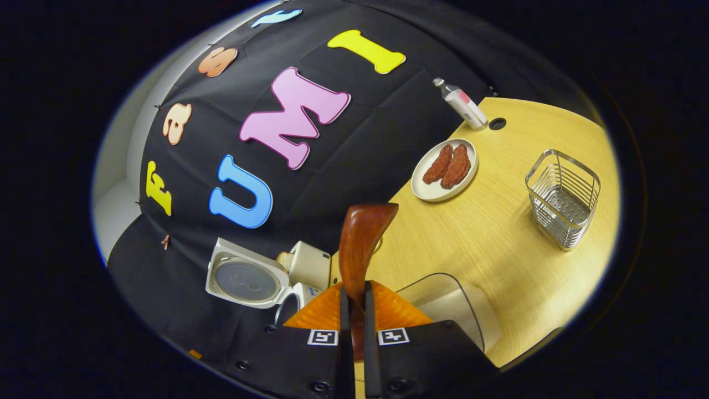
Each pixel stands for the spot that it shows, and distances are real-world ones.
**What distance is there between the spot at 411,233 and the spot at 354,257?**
It comes to 0.351 meters.

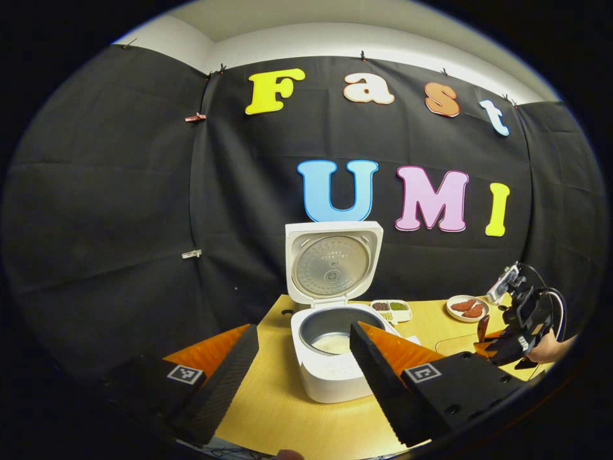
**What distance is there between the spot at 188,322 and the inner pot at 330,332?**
It comes to 0.674 meters.

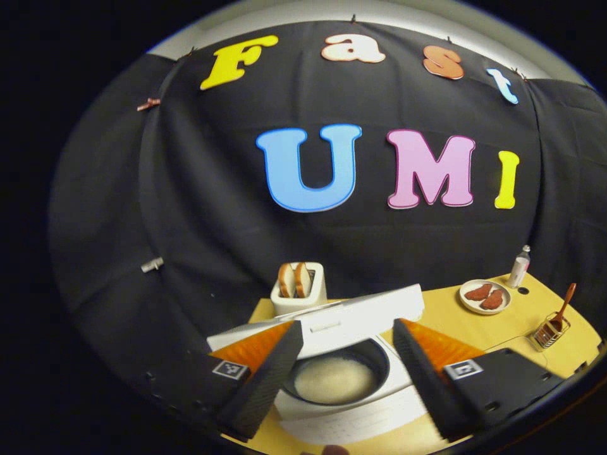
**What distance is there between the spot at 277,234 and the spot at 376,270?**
It comes to 0.372 meters.

